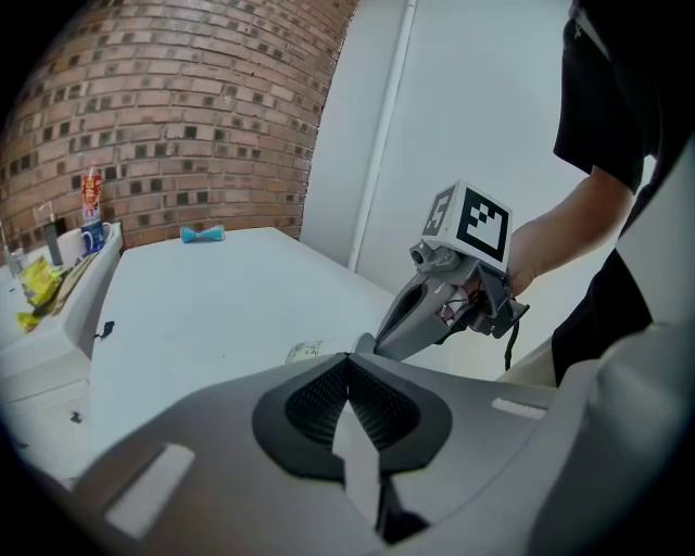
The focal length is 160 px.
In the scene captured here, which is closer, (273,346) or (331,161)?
(273,346)

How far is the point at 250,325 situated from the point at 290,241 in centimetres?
42.3

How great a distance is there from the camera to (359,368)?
8.7cm

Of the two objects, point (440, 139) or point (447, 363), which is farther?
point (440, 139)

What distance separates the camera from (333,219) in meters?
0.759

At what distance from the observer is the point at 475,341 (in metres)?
0.324

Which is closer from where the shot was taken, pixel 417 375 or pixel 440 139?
pixel 417 375

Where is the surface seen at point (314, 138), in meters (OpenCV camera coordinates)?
(-0.169, -0.705, 0.696)

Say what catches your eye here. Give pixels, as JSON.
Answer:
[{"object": "cup", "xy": [306, 351]}]

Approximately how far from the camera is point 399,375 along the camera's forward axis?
7.2cm

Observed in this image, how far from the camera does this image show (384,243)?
24.88 inches

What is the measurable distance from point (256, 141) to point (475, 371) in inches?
39.89

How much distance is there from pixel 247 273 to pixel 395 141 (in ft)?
2.151

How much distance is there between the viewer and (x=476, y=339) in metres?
0.333

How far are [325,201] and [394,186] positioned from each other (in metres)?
0.361

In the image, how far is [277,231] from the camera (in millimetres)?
670

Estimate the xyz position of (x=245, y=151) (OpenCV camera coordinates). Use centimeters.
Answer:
(-41.1, -50.2, 51.1)

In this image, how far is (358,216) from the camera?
649 mm
